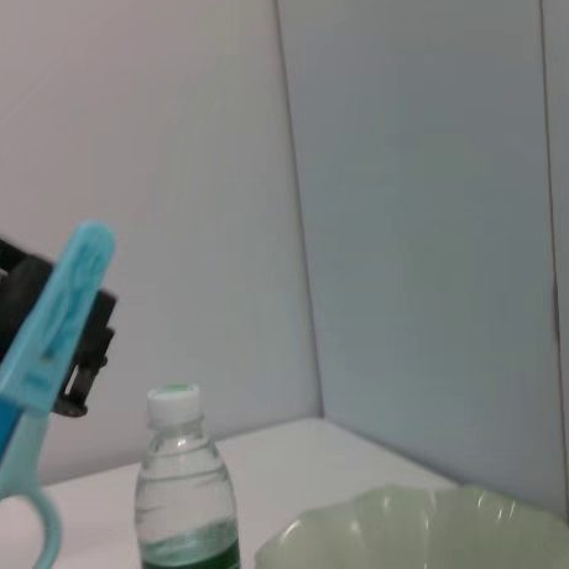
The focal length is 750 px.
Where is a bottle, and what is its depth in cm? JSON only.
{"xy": [182, 494], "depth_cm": 44.7}
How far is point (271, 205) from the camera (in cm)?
90.9
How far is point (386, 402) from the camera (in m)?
0.83
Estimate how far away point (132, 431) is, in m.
0.86
